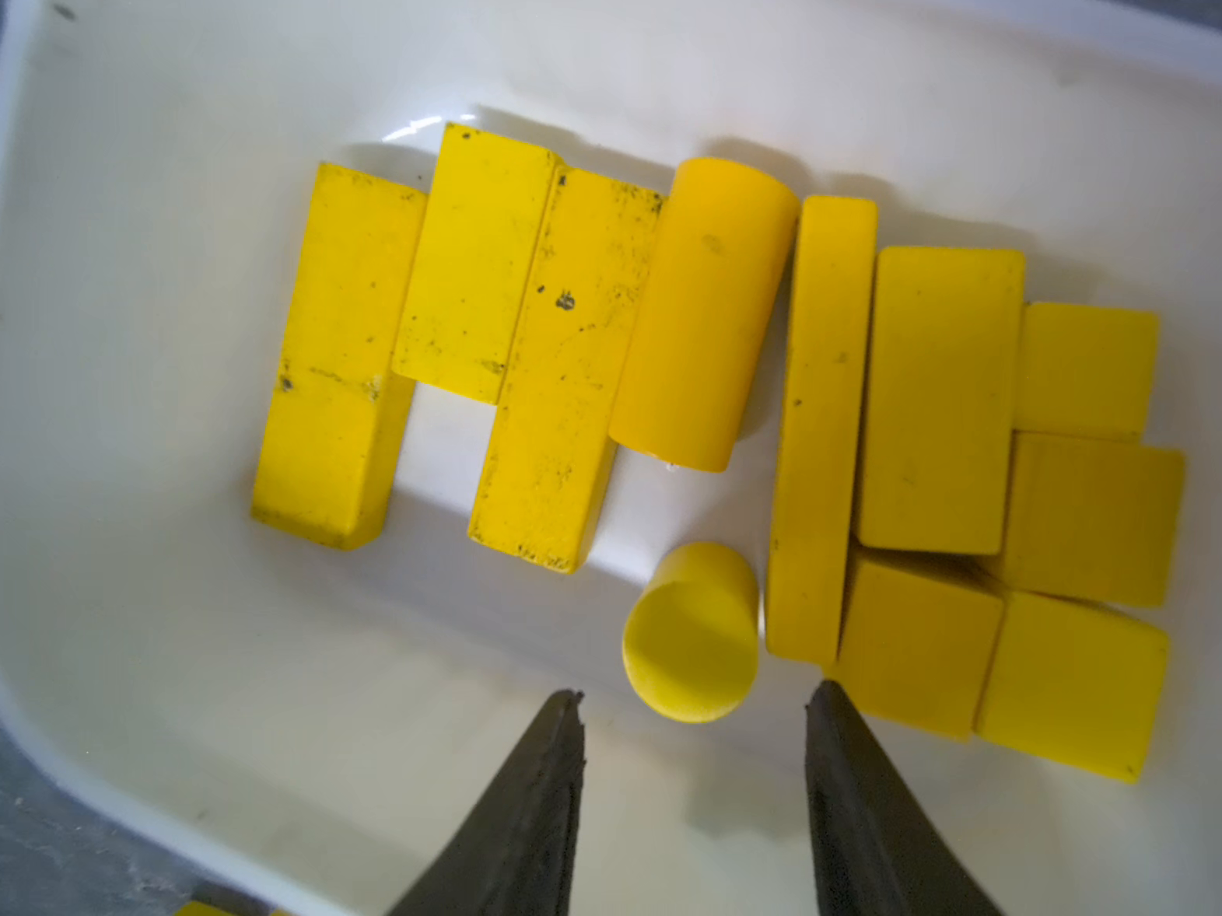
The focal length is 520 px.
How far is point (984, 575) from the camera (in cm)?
11.1
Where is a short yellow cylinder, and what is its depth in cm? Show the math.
Position in the image: (691, 637)
Edge pixels: (624, 632), (758, 632)
Apparent span = 758 - 624 = 134 px
Real span ≈ 2.9 cm
Distance = focal length · real span / apparent span = 520 · 2.9 / 134 = 11.3 cm
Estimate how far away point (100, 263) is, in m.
0.111
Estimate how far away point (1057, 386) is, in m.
0.104
